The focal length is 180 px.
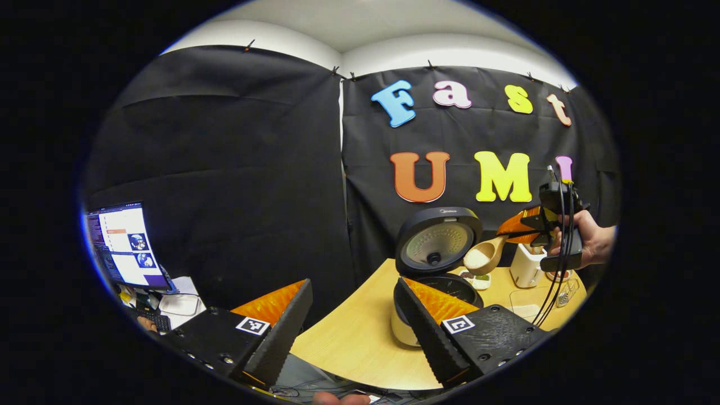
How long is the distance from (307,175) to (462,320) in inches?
36.52

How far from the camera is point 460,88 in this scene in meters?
0.749

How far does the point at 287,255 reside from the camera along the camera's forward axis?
0.816m

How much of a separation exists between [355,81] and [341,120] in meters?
0.397

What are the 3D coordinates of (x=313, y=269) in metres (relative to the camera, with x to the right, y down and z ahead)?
(-0.255, 0.420, 0.924)

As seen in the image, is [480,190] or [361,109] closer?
[480,190]

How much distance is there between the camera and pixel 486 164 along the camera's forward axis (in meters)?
0.770

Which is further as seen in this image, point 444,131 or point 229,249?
point 444,131

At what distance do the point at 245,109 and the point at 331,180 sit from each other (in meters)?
0.655

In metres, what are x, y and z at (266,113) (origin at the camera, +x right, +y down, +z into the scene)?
(-0.453, -0.500, 0.690)

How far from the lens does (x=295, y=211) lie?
2.798ft

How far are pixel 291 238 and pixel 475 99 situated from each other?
1.377 metres

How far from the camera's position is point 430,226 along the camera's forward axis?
0.355 metres

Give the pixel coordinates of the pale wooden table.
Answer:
(349, 343)

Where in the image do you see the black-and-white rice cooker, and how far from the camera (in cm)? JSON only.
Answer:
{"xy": [436, 281], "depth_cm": 42.0}

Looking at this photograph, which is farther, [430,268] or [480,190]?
[480,190]

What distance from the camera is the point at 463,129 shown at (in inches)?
31.35

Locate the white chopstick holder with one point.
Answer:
(527,264)

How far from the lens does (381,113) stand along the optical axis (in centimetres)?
97.4

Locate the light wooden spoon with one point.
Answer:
(484, 256)

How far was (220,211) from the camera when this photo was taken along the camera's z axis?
582 millimetres
